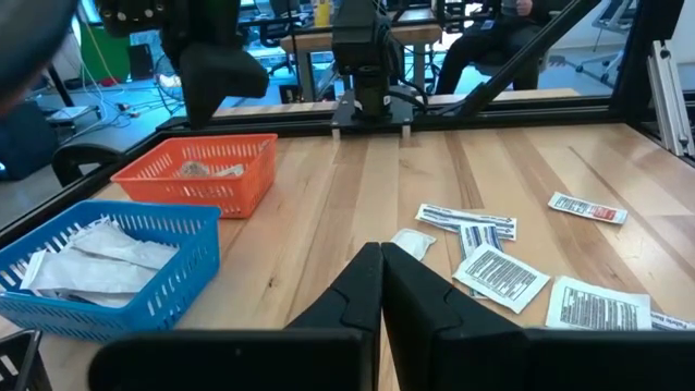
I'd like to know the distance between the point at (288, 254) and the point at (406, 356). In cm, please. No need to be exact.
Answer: 26 centimeters
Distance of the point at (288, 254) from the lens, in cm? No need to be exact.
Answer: 33 centimeters
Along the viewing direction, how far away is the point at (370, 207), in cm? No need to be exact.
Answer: 38 centimeters
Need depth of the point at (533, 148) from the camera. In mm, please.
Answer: 467 millimeters
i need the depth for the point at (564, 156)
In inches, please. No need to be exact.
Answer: 17 inches
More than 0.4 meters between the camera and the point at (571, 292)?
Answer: no
